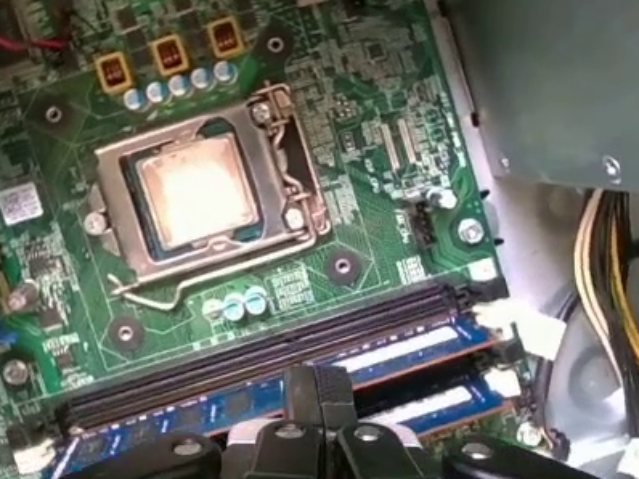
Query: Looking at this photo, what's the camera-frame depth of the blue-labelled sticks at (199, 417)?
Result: 20.0 centimeters.
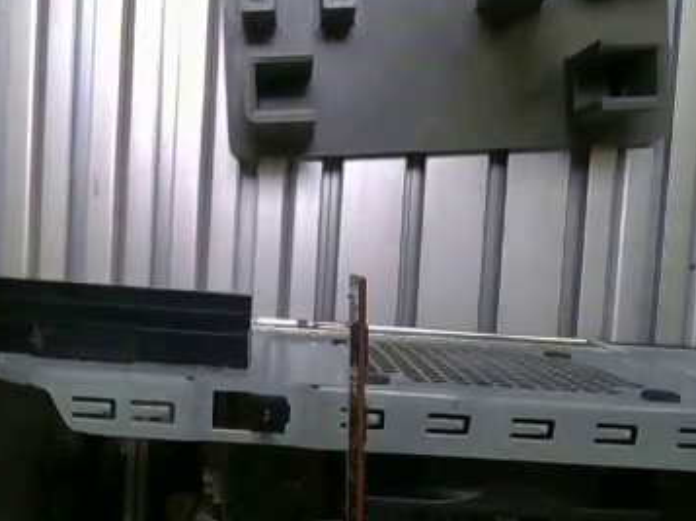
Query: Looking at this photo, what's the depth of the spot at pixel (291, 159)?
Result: 36.2 centimeters.
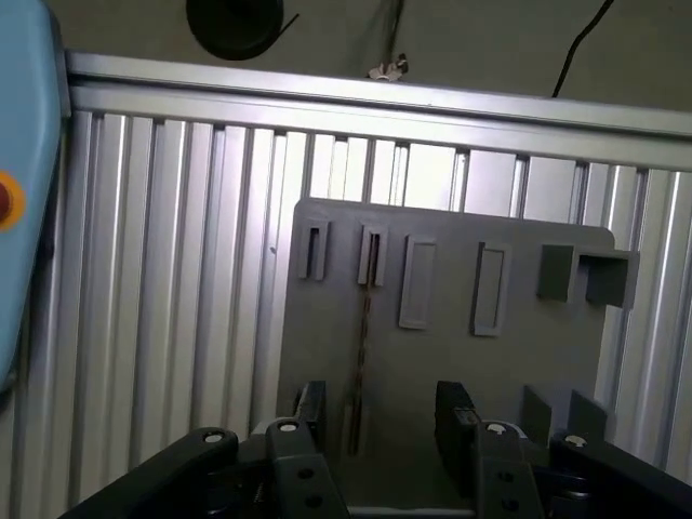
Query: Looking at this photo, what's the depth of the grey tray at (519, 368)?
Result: 27.6 centimeters.
